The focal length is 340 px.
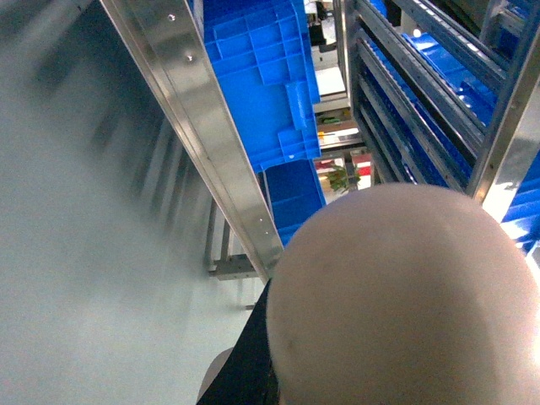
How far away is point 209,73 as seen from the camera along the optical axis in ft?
1.660

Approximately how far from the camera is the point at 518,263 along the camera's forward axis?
70 mm

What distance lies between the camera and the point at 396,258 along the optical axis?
0.068 metres

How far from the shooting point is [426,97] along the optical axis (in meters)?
0.914

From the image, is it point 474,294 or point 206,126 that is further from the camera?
point 206,126

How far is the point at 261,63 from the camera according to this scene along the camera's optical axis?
568mm

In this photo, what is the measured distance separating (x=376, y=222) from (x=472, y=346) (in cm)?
2.9

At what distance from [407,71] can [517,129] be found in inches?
16.56

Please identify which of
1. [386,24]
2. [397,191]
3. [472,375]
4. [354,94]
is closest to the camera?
[472,375]

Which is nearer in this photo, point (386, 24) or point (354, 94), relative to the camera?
point (386, 24)

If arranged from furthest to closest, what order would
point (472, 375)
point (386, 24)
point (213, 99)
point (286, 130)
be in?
point (386, 24) → point (286, 130) → point (213, 99) → point (472, 375)

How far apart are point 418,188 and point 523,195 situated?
0.915 metres

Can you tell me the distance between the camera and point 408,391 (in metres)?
0.062

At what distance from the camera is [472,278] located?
2.55 inches

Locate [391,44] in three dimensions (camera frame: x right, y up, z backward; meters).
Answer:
(0.324, 0.484, -0.988)

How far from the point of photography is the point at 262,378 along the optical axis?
0.070 metres

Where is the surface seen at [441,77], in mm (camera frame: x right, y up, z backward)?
(381, 315, -803)

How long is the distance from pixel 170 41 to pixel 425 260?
0.512m

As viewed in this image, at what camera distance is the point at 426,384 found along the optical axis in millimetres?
61

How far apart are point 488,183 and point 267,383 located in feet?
2.499

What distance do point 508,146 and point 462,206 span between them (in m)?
0.651

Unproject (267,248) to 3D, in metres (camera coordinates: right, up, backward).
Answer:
(-0.032, -0.099, -0.877)

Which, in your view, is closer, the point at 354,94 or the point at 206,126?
the point at 206,126
